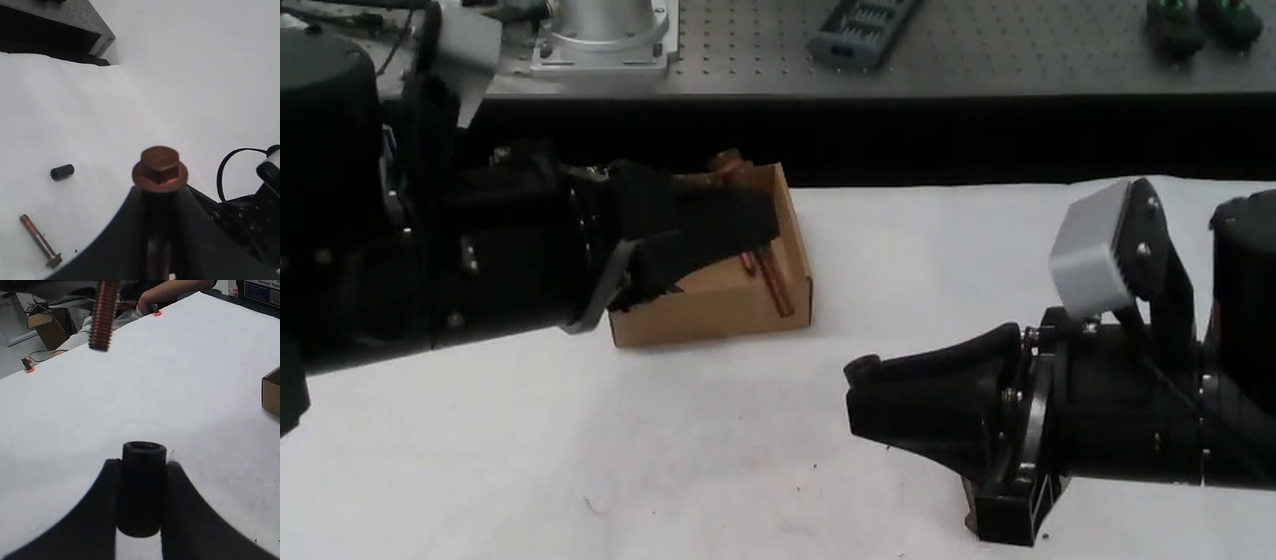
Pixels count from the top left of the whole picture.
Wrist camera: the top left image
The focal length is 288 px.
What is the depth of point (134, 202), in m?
0.10
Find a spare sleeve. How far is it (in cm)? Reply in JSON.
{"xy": [62, 172], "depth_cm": 43.4}
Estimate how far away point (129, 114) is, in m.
0.73
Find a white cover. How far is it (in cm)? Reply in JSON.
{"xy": [213, 88], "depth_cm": 74.9}
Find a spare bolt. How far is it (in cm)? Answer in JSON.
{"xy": [40, 240], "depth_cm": 34.8}
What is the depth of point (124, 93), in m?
0.79
